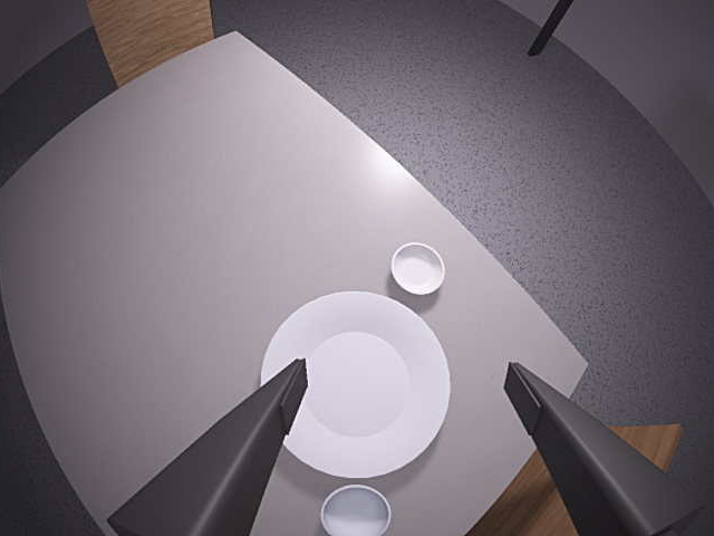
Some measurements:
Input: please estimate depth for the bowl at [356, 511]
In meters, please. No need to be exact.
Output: approximately 0.3 m
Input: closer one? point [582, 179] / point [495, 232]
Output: point [495, 232]
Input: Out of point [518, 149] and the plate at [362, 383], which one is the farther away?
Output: point [518, 149]
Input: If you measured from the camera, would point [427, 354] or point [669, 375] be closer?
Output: point [427, 354]
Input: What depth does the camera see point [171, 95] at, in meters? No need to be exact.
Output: approximately 0.6 m
